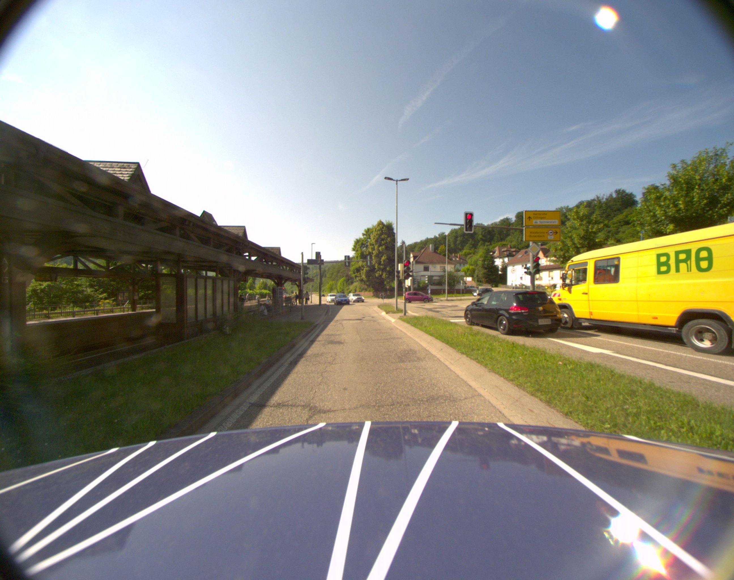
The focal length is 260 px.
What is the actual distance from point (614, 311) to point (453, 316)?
8.85 metres

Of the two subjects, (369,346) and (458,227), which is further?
(458,227)

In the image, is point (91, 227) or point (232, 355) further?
point (232, 355)

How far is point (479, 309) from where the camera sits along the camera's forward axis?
10.0 metres

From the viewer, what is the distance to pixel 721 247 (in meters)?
5.33

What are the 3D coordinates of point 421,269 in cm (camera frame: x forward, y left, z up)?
(6176, -1266, 567)

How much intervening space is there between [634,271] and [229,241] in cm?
1723

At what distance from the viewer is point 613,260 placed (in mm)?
7527

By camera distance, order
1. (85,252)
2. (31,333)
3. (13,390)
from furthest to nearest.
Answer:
1. (31,333)
2. (85,252)
3. (13,390)

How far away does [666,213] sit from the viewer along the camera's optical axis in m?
13.7

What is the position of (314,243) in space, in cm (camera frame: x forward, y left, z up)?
(3963, 826, 755)

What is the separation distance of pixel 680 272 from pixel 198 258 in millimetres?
12863

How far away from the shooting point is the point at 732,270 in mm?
5150

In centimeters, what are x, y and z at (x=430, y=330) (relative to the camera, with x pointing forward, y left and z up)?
(929, -222, -134)

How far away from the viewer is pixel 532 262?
6152cm

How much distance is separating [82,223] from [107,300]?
32265 mm

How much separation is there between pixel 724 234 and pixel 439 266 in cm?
5811

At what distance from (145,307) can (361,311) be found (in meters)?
23.1

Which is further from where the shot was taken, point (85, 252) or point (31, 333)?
point (31, 333)

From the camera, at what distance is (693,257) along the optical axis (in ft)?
18.9

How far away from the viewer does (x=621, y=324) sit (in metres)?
7.30

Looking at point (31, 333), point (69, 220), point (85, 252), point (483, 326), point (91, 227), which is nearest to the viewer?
point (69, 220)

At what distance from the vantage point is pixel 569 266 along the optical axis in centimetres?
904
